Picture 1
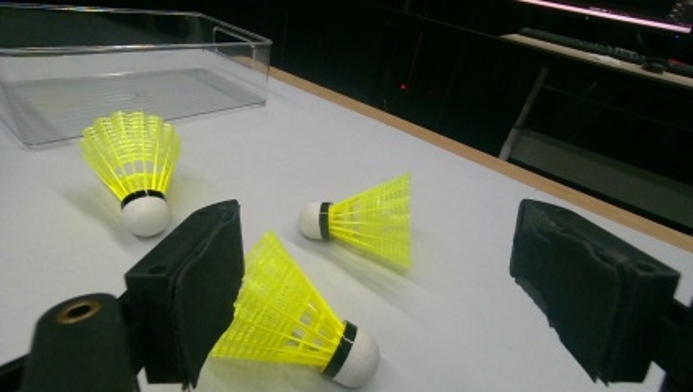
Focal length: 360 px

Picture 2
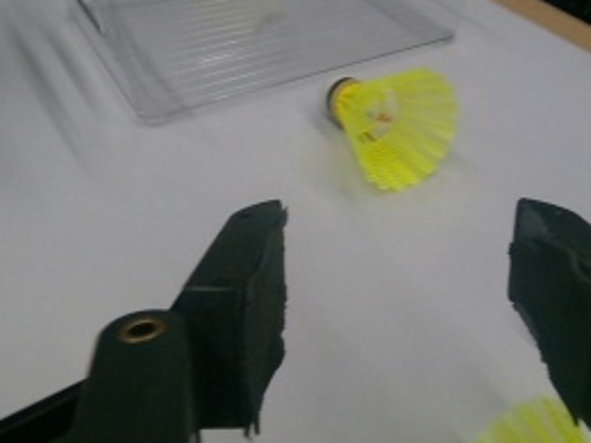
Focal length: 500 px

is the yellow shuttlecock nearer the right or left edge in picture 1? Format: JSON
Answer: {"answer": "left"}
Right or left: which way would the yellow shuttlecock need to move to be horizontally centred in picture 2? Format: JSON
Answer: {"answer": "left"}
